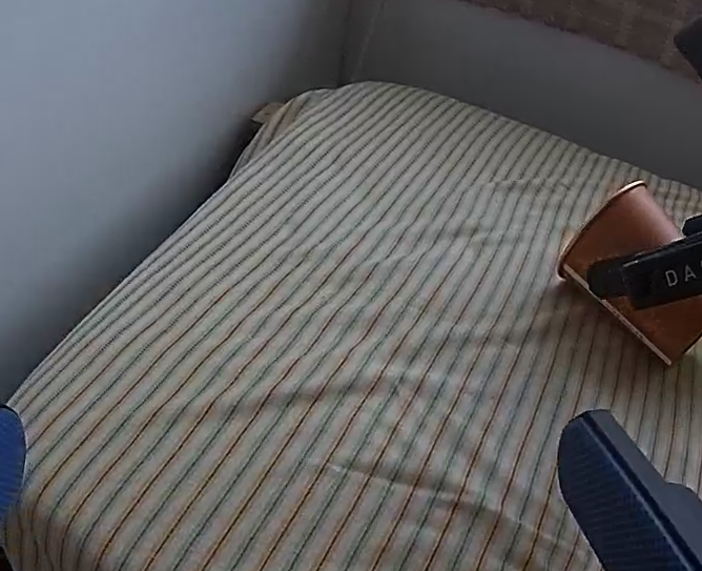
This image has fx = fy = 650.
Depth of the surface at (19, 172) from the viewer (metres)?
0.306 m

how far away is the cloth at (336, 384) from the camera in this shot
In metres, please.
0.285 m

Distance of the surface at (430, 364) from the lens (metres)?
0.306 m

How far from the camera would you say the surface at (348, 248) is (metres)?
0.361 m

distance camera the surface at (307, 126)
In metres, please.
0.463 m

